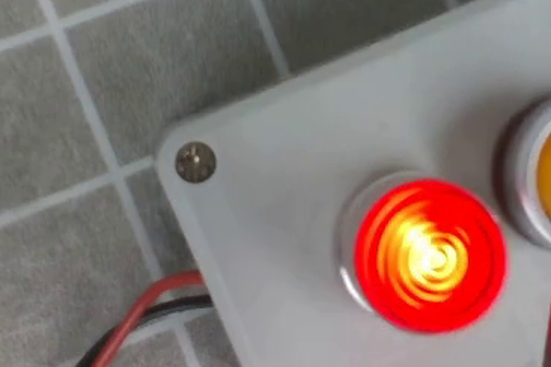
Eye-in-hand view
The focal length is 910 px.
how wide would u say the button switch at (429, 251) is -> Roughly 2.6 centimeters
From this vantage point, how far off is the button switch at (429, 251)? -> Roughly 14.6 centimeters
